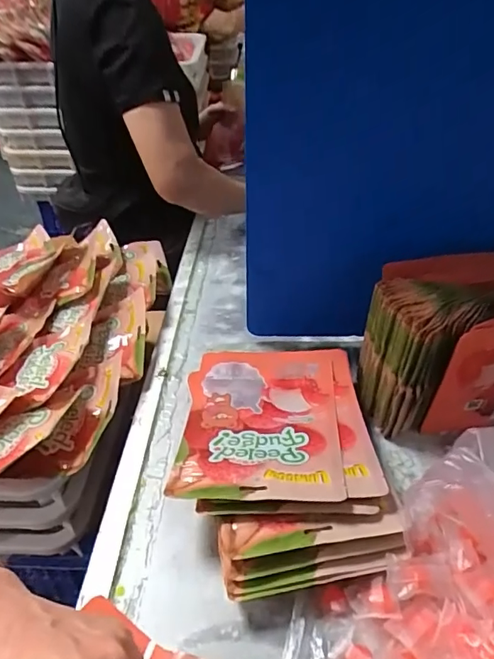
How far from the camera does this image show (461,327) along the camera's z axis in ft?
1.488

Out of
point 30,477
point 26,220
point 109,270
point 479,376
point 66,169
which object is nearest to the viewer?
point 479,376

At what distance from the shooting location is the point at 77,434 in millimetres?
548

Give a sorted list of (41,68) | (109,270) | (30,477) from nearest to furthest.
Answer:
(30,477)
(109,270)
(41,68)

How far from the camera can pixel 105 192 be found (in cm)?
101.8

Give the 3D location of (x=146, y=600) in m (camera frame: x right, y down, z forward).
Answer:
(-0.084, 0.228, 0.407)

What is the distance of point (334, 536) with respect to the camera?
395 millimetres

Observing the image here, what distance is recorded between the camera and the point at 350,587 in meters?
0.397

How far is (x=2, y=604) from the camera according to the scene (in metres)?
0.248

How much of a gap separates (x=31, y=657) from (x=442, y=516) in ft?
1.129

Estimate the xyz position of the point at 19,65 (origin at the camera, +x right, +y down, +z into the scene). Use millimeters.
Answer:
(-630, -730, 1336)

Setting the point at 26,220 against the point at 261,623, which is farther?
the point at 26,220

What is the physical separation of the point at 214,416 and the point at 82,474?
0.609 ft

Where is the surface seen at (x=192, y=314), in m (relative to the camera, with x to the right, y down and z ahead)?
(-0.083, -0.023, 0.739)

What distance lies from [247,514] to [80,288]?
44.8cm

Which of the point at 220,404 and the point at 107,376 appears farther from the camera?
the point at 107,376

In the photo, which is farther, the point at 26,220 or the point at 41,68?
the point at 26,220

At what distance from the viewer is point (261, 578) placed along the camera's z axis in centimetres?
38.4

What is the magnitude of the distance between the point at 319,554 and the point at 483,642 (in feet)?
0.409

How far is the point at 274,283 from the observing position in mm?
620

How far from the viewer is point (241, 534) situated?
0.405 meters

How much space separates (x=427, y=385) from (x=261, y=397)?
0.576 feet

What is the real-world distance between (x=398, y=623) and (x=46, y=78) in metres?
1.439
